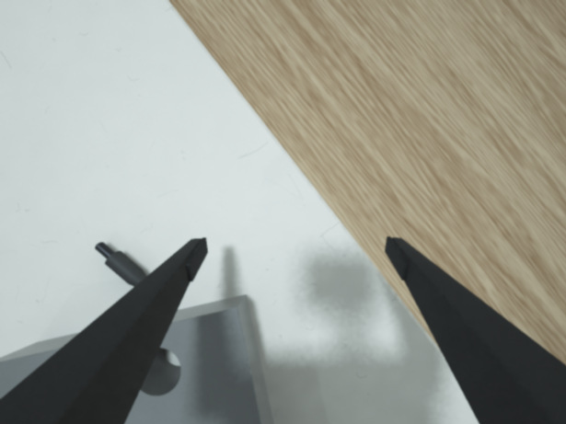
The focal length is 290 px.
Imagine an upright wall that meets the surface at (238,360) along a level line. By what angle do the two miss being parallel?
90°
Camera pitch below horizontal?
85°
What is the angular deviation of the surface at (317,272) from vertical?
90°
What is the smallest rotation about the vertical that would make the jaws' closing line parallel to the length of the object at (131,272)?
41°
